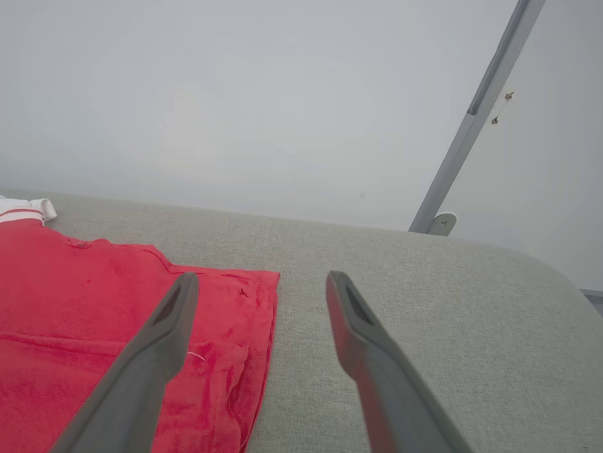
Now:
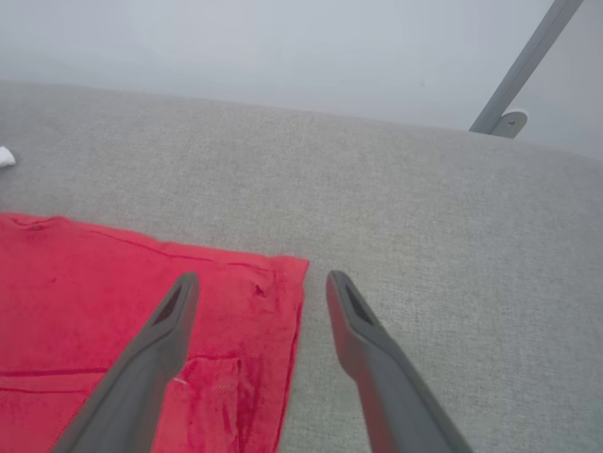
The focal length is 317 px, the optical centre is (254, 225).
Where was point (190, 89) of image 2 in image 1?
[165, 195]
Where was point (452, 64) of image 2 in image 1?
[386, 176]
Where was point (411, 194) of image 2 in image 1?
[363, 284]
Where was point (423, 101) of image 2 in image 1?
[367, 205]
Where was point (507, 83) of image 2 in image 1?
[434, 189]
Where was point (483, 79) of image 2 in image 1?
[413, 187]
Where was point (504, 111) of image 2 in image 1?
[436, 214]
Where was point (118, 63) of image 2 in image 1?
[99, 172]
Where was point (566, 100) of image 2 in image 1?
[485, 201]
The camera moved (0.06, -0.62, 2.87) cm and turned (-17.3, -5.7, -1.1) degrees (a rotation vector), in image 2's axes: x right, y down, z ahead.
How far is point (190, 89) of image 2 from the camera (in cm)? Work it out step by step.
Match in image 1: (165, 195)
Lens distortion: small
Corrected for the turn = (165, 195) rotated by (17.3, 5.7, 1.1) degrees = (194, 93)
Disparity in x = 194 − 190 = 4 px, too small to triangulate
Estimated depth ≈ 49.6 cm
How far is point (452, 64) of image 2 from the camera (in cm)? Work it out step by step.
Match in image 1: (386, 176)
Lens distortion: small
Corrected for the turn = (386, 176) rotated by (17.3, 5.7, 1.1) degrees = (443, 68)
Disparity in x = 443 − 452 = -9 px, too small to triangulate
Estimated depth ≈ 42.2 cm
